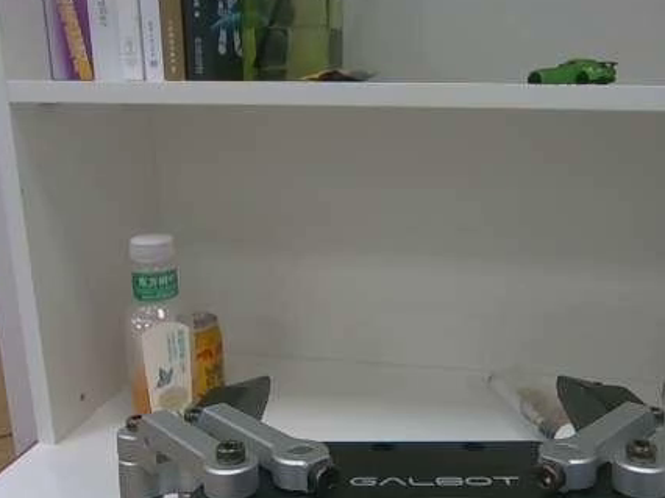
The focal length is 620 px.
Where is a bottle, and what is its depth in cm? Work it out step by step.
Position in the image: (160, 359)
Endpoints: (128, 323), (184, 323)
Span in pixels = 184 - 128 = 56 px
True span: about 5.2 cm
Distance from the camera = focal length * true span / span in pixels = 620 * 5.2 / 56 = 57.6 cm
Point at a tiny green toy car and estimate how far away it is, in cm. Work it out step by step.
Position in the image: (576, 71)
Endpoints: (534, 71), (615, 71)
Span in pixels = 615 - 534 = 81 px
True span: about 7.3 cm
Distance from the camera = focal length * true span / span in pixels = 620 * 7.3 / 81 = 55.9 cm
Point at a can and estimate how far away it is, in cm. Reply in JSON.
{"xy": [209, 348], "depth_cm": 66.6}
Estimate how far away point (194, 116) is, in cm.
74.1
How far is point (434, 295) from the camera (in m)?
0.75
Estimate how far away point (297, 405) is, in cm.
68.2
